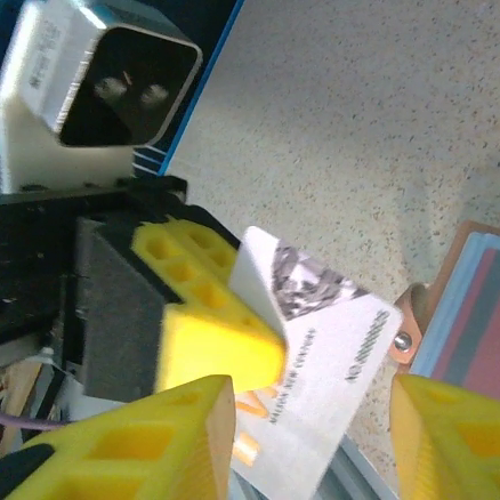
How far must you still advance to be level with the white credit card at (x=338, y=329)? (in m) Looks like 0.021 m.
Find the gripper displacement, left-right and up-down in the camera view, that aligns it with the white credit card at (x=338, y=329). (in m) Just 0.007 m right and 0.001 m up.
